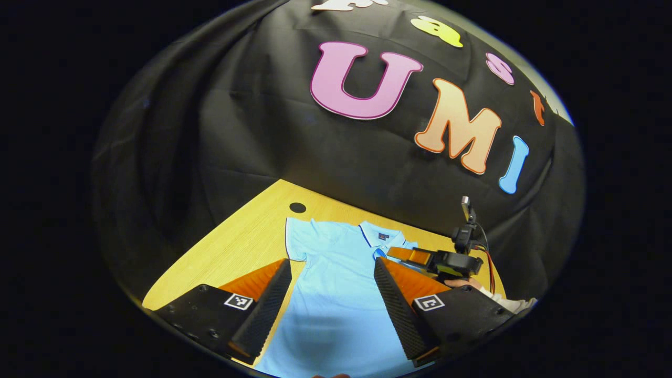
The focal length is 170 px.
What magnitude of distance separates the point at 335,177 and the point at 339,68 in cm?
40.5

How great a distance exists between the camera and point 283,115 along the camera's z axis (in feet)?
1.539

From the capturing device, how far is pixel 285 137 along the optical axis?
50.5 cm

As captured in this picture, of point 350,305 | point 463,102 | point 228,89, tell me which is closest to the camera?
point 350,305

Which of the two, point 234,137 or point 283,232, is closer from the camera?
point 283,232

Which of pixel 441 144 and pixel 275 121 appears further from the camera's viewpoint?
pixel 275 121

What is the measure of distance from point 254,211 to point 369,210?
375mm

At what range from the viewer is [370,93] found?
1.293 feet

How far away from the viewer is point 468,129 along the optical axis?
36.7 cm

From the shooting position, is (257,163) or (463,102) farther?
(257,163)

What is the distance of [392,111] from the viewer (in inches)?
16.06

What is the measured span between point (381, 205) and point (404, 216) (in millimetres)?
98

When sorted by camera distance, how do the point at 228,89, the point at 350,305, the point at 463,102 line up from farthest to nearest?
the point at 228,89, the point at 463,102, the point at 350,305

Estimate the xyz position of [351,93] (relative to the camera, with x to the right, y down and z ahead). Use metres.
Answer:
(0.043, -0.327, 0.406)

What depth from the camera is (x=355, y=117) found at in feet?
1.438

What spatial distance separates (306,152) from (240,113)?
12.12 inches

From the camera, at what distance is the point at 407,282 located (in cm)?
9.9

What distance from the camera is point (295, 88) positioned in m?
0.419

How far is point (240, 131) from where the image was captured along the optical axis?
19.36 inches

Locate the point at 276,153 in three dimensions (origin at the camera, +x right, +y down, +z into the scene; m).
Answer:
(-0.207, -0.156, 0.538)

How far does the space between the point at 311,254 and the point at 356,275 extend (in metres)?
0.115

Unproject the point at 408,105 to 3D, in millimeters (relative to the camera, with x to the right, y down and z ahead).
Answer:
(207, -287, 388)

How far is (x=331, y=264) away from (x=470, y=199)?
54.3cm
